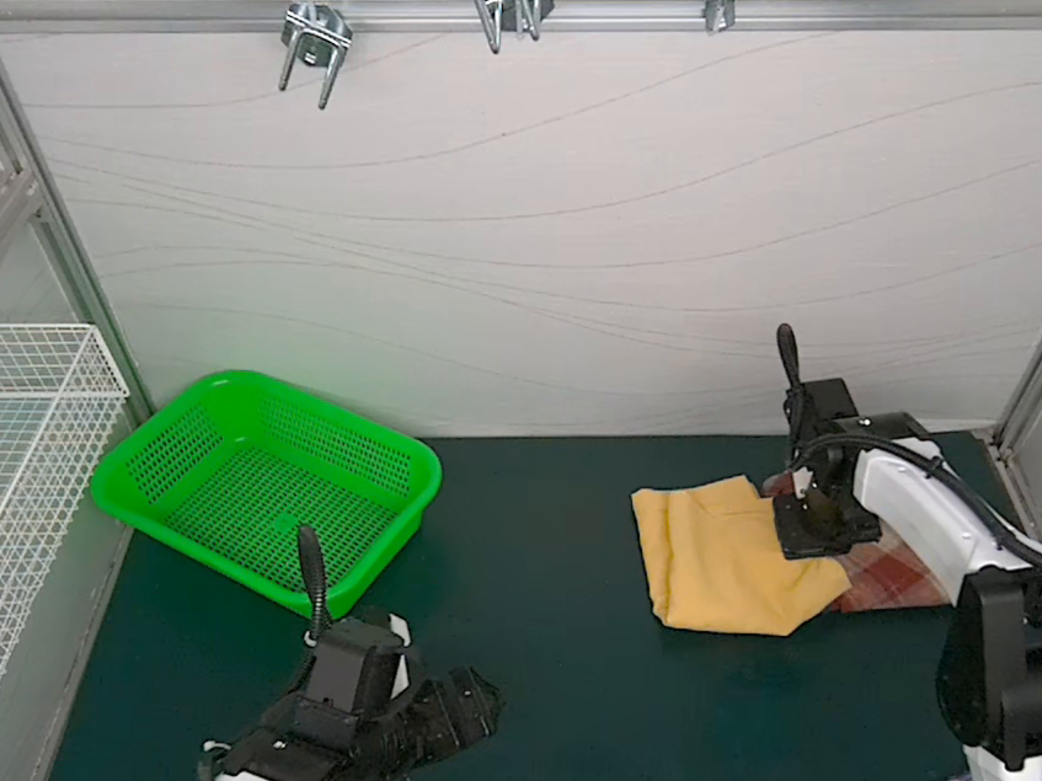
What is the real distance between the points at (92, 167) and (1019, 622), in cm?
99.1
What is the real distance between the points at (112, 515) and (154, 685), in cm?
20.5
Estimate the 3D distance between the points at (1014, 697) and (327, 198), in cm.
82.5
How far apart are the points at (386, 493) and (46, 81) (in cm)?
56.1
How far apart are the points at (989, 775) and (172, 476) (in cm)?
98.4
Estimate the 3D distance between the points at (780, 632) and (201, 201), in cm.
81.1
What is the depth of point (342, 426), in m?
1.14
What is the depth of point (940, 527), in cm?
66.4
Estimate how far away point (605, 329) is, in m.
1.15
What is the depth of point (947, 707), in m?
0.64
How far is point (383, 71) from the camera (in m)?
0.89
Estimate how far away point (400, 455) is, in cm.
111.9
